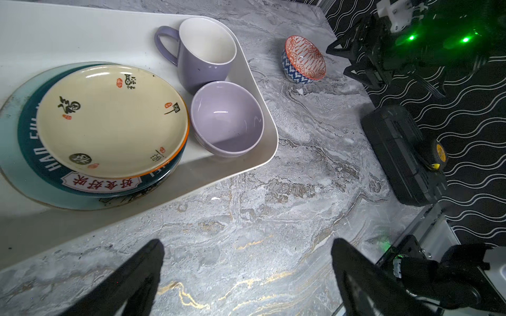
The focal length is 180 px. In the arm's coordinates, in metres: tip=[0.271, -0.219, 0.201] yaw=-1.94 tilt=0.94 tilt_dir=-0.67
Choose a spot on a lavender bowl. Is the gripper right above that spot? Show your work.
Lavender bowl: pixel (227, 117)
Going straight down, the gripper lands at: (198, 240)
Error right in the picture ≈ 0.026 m
Error up in the picture ≈ 0.183 m
Picture right, in the arm's axes = (cos(yaw), sin(yaw)) = (cos(-1.94), sin(-1.94)) = (-0.361, -0.933)
Picture up, in the arm's axes = (-sin(yaw), cos(yaw)) = (0.933, -0.361)
Move = error right * picture right + error up * picture up = 0.026 * (-0.361, -0.933) + 0.183 * (0.933, -0.361) = (0.161, -0.090) m
New position = tip + move = (0.271, -0.219) + (0.161, -0.090) = (0.432, -0.309) m
Length of the move = sqrt(0.161^2 + (-0.090)^2) = 0.184 m
Lined up (within 0.02 m)? 0.184 >= 0.02, so no
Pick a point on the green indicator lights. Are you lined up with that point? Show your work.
Green indicator lights: pixel (411, 37)
Going straight down, the gripper lands at: (198, 240)
Error right in the picture ≈ 0.276 m
Error up in the picture ≈ 0.275 m
Picture right, in the arm's axes = (cos(yaw), sin(yaw)) = (cos(-1.94), sin(-1.94)) = (-0.361, -0.933)
Picture up, in the arm's axes = (-sin(yaw), cos(yaw)) = (0.933, -0.361)
Move = error right * picture right + error up * picture up = 0.276 * (-0.361, -0.933) + 0.275 * (0.933, -0.361) = (0.157, -0.357) m
New position = tip + move = (0.271, -0.219) + (0.157, -0.357) = (0.428, -0.576) m
Length of the move = sqrt(0.157^2 + (-0.357)^2) = 0.390 m
Lined up (within 0.02 m)? 0.390 >= 0.02, so no
